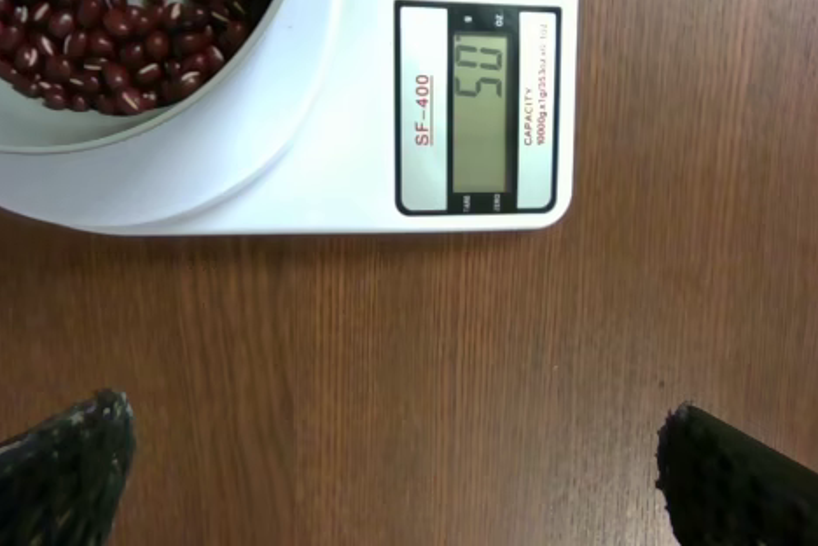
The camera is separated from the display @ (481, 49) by 7 inches.
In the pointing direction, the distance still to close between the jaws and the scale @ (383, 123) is 4 inches.
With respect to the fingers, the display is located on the right.
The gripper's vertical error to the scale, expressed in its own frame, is 1 inch up.
